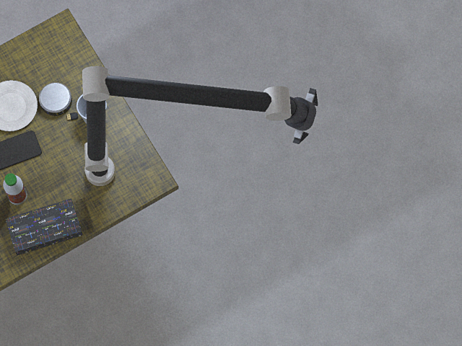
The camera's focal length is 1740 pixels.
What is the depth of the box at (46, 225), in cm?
445.2
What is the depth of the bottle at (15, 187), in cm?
448.7
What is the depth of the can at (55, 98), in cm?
469.3
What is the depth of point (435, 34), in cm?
556.3
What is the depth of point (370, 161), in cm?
543.7
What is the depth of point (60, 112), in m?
4.541
